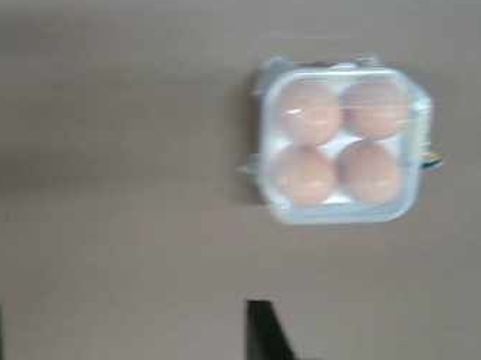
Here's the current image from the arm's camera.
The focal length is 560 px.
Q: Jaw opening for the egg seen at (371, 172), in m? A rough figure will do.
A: 0.05 metres.
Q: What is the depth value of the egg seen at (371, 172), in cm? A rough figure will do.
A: 37 centimetres.
